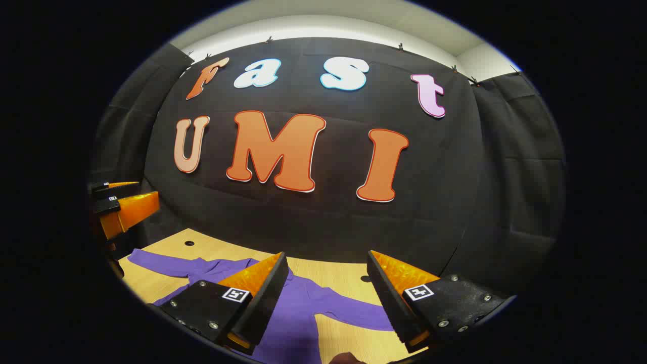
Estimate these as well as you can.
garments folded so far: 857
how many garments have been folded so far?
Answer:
857 garments
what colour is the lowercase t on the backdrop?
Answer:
pink
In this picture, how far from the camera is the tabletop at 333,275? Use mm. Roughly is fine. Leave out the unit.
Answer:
554
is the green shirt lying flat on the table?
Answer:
The garment on the table is purple, not green.
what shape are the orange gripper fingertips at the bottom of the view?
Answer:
They're wedge-shaped, tapering to a point.
